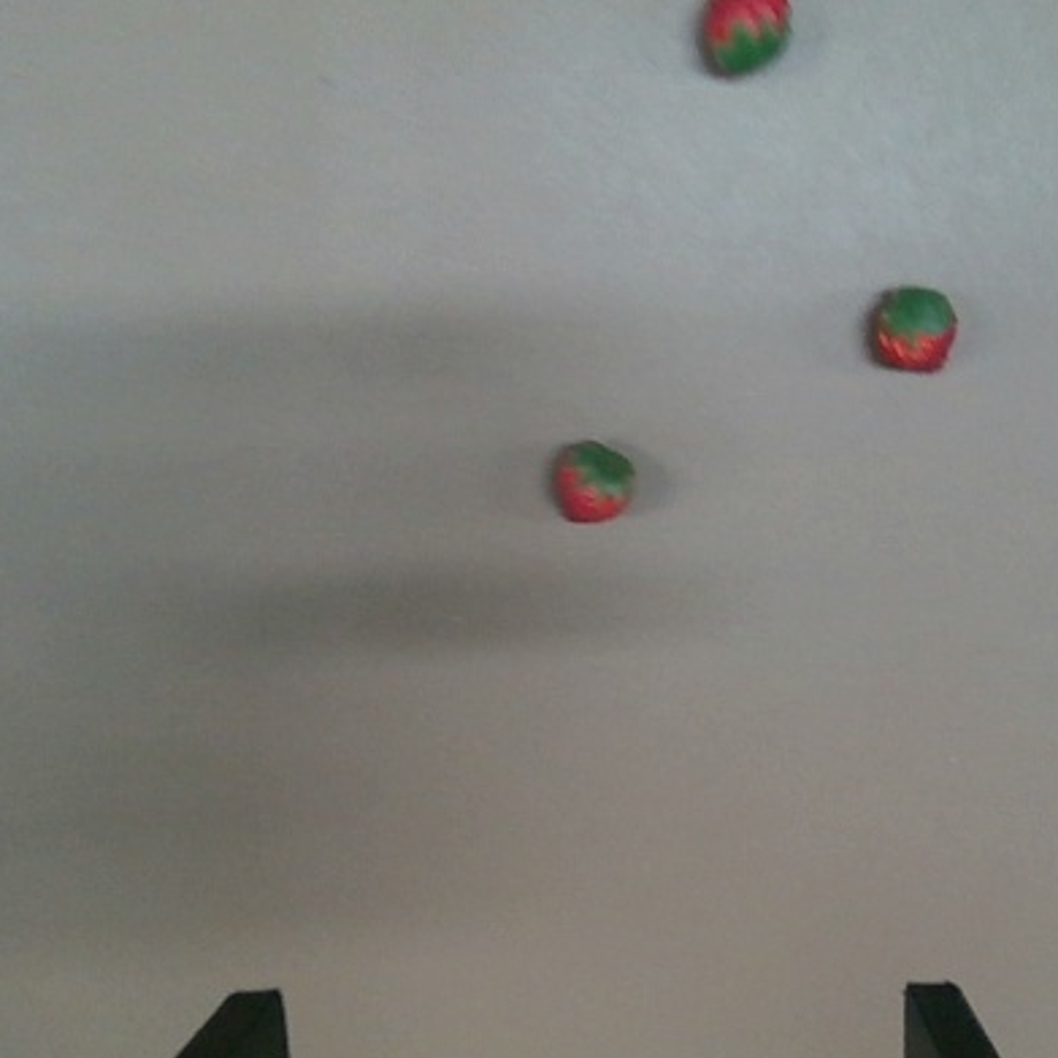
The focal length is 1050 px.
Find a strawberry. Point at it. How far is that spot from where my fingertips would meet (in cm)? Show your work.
Where the fingertips would meet: pixel (598, 1002), depth ≈ 16.4 cm
Strawberry: pixel (591, 474), depth ≈ 41.9 cm
Forward = object depth − fingertip depth = 41.9 − 16.4 = 25.5 cm
Right of the fingertips ≈ -2.0 cm
Down from the fingertips ≈ -11.8 cm
Straight-line distance = √(forward² + right² + down²) = √(25.5² + (-2.0)² + (-11.8)²) = 28.2 cm
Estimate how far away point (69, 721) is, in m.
0.474
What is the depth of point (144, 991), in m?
0.527
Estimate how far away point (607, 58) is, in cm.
38.8
